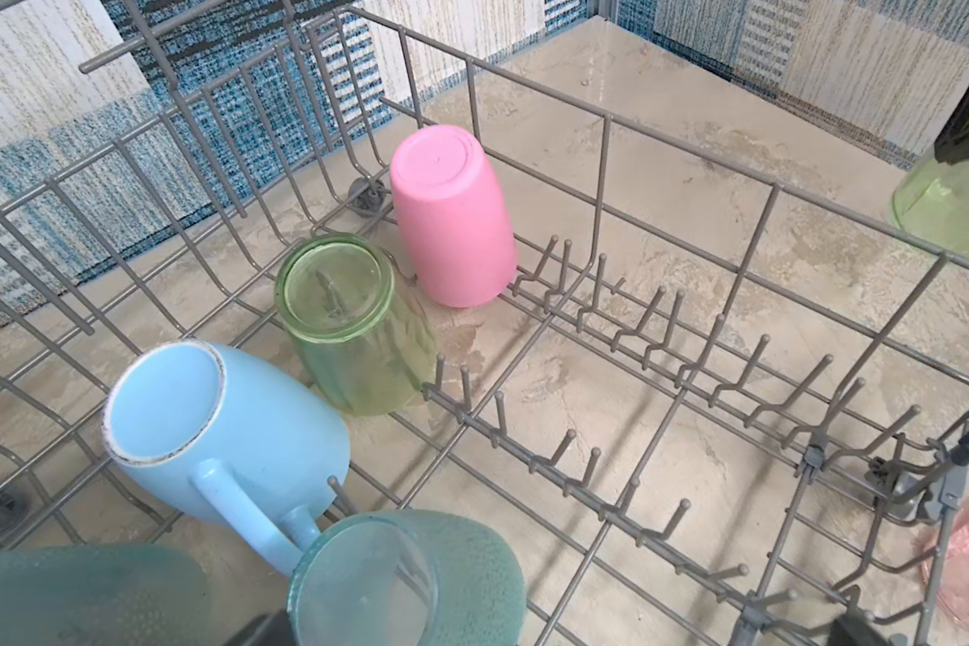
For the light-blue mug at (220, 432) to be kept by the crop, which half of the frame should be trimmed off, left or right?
Right
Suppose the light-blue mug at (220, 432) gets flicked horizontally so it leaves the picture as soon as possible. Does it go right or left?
Left
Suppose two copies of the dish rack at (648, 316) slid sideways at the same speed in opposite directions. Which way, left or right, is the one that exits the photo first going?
Right
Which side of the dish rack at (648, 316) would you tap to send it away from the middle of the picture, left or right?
Left
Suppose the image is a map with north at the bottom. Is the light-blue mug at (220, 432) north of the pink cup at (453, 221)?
Yes
